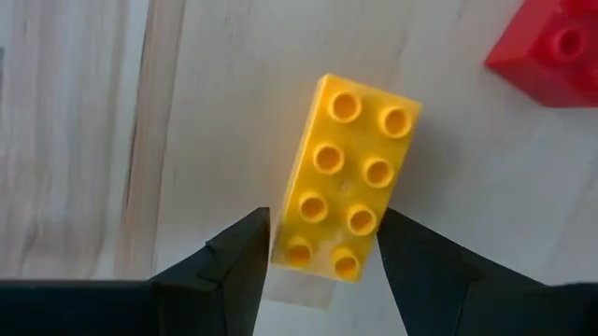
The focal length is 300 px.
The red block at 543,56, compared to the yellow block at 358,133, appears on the right side in the image.
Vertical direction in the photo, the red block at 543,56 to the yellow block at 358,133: down.
